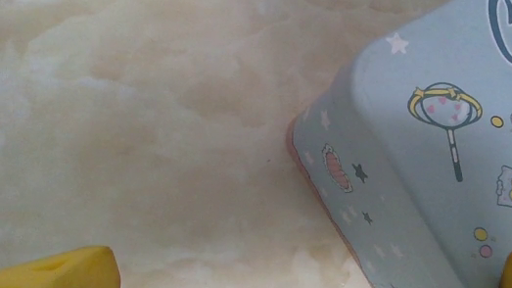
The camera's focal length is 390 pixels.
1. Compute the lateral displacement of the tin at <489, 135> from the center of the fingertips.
Estimate: 1.9 inches to the right.
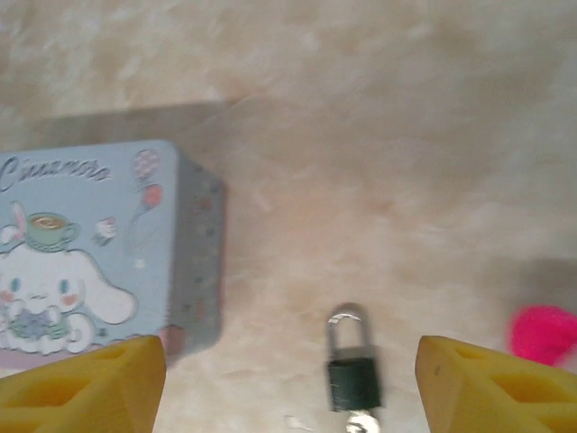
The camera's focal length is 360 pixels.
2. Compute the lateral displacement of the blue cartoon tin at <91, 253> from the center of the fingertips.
Estimate: 4.4 inches to the left.
